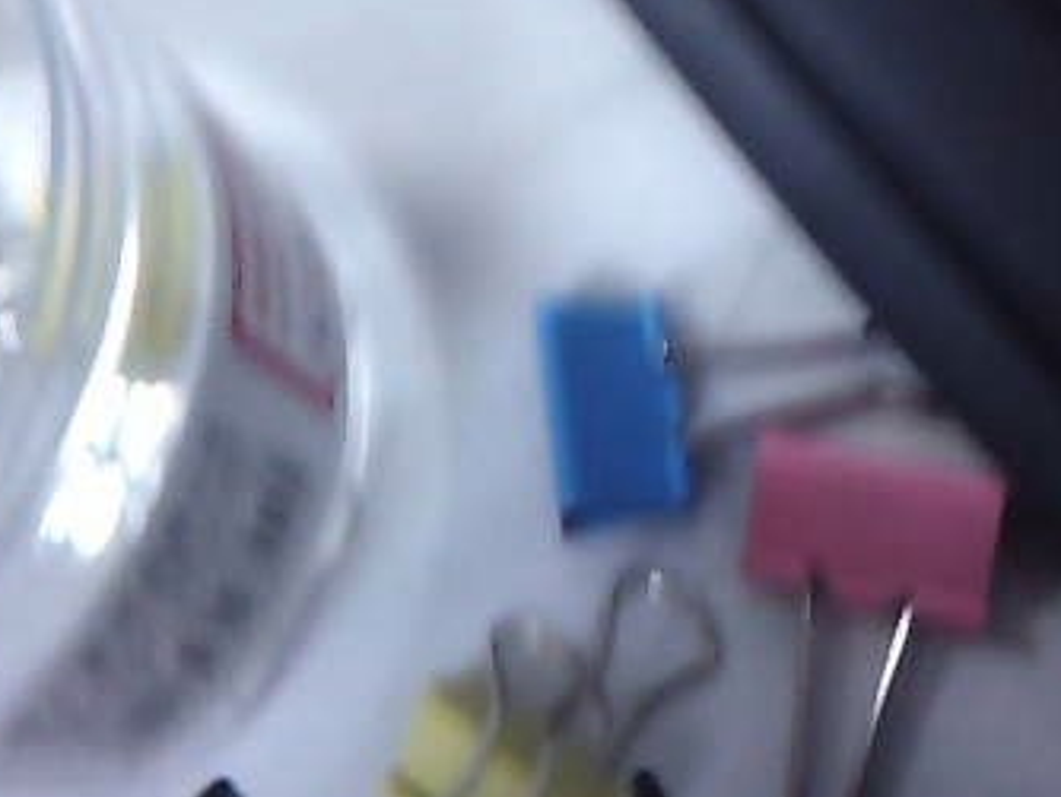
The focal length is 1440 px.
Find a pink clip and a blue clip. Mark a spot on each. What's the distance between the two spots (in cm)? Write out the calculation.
Pink clip: at (891, 531), depth ≈ 14.8 cm
Blue clip: at (608, 347), depth ≈ 16.3 cm
Offset across the image ≈ 3.4 cm
Depth offset = 16.3 − 14.8 = 1.5 cm
Straight-line distance = √(offset across the image² + depth offset²) = √(3.4² + 1.5²) = 3.7 cm
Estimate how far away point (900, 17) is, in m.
0.156
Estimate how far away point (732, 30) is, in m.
0.167
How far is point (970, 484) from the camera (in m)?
0.147
